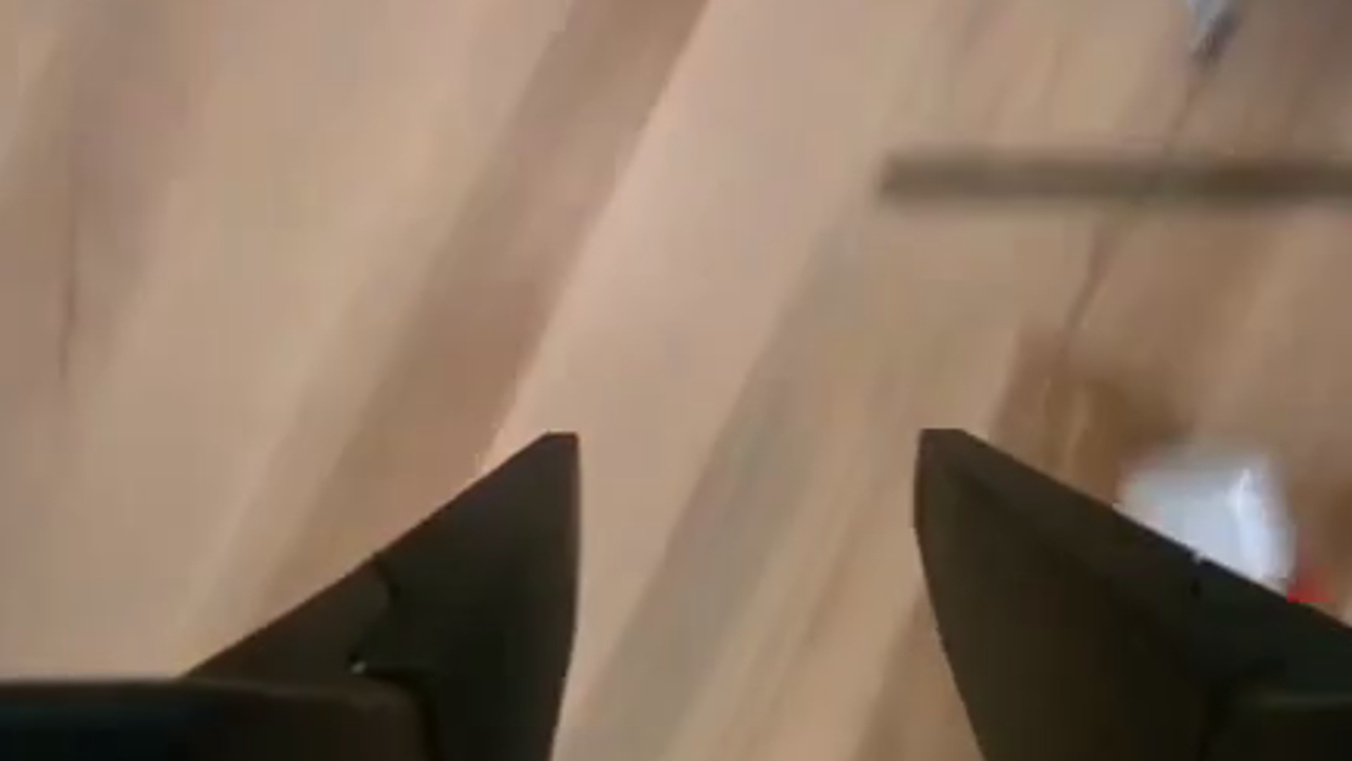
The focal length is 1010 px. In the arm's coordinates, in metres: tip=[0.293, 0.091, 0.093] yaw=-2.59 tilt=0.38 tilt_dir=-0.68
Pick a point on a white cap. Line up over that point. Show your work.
White cap: at (1201, 507)
Spot straight below the gripper: (786, 396)
Error right in the image ≈ 0.081 m
Error up in the image ≈ -0.021 m
Image right, in the arm's axes = (cos(yaw), sin(yaw)) = (cos(-2.59), sin(-2.59)) = (-0.852, -0.524)
Image up, in the arm's axes = (-sin(yaw), cos(yaw)) = (0.524, -0.852)
Move = error right * image right + error up * image up = 0.081 * (-0.852, -0.524) + (-0.021) * (0.524, -0.852) = (-0.080, -0.025) m
Goal = tip + move = (0.293, 0.091) + (-0.080, -0.025) = (0.213, 0.066) m
Distance to move = sqrt((-0.080)^2 + (-0.025)^2) = 0.084 m
Already lined up (within 0.02 m)? 0.084 >= 0.02, so no
